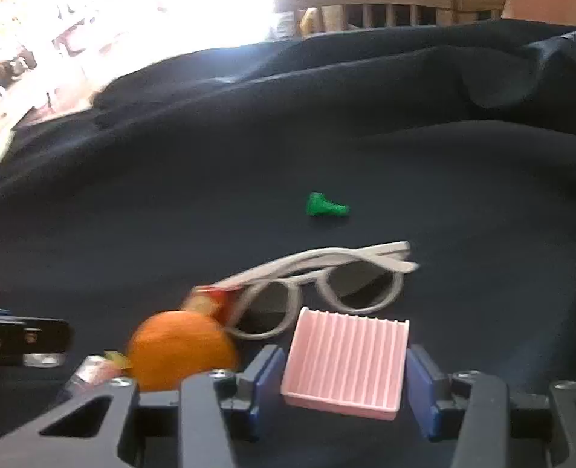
What's the camera depth reading for the pink ribbed square block (metres)? No need to be exact. Don't guess: give absent if it isn't shown.
~0.13 meters
I need the actual distance from the spot at x=345, y=364 to the spot at x=518, y=338, not the on-screen one. (Unit: metres) No need to be exact.
~0.13 meters
At which pixel can you see a green pawn, and how far away, in metres? Don't guess: give absent if it isn't shown.
x=326, y=205, 0.31 meters
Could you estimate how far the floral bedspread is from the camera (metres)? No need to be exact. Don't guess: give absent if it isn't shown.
absent
